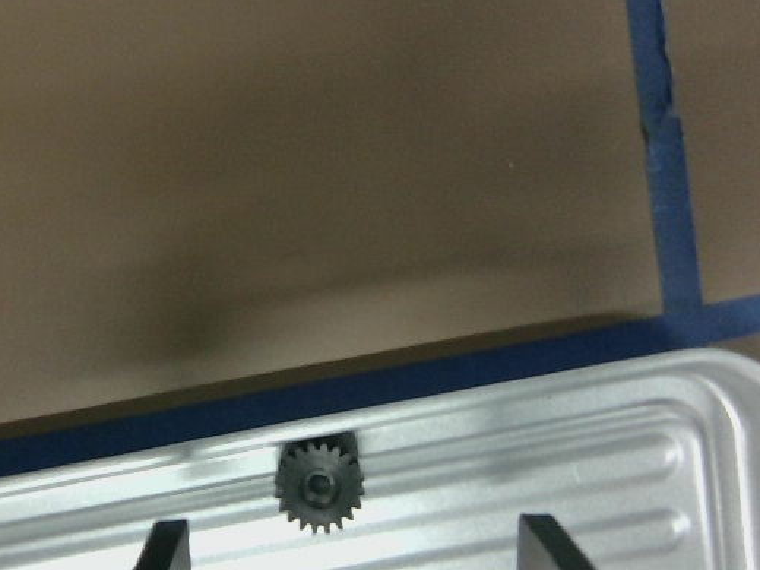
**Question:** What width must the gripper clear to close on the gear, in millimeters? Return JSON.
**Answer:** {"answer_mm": 20}

